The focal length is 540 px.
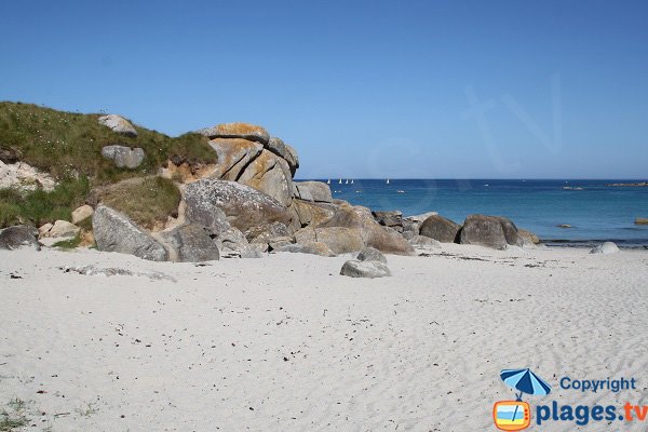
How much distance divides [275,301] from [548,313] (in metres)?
6.64

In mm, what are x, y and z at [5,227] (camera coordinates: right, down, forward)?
(-12475, 445, 21203)

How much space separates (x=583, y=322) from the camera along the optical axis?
11938mm

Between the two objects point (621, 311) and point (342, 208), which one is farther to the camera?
point (342, 208)

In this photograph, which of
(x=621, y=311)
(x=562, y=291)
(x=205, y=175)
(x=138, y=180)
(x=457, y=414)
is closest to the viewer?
(x=457, y=414)

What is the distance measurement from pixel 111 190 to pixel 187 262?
6.16 m

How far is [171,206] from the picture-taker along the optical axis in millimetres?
22984

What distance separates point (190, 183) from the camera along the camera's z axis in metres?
26.5

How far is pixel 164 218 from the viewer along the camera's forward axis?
2230 cm

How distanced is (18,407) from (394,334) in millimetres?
6759

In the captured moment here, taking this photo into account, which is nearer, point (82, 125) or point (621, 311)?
point (621, 311)

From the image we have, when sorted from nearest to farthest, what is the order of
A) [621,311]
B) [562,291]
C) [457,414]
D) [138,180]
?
[457,414], [621,311], [562,291], [138,180]

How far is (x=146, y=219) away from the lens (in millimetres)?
21578

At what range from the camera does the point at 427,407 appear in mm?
7426

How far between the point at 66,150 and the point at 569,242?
3444cm

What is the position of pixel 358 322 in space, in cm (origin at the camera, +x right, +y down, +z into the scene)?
(75, 234, 1191)

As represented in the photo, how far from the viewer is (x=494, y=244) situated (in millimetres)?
33031

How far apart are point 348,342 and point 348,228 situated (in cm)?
1645

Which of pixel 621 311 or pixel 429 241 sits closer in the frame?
pixel 621 311

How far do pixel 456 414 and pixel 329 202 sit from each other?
90.2 ft

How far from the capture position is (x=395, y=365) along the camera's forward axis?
9148 millimetres

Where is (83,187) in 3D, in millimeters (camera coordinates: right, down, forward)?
(-10682, -1272, 24031)

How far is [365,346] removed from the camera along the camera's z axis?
33.6 feet
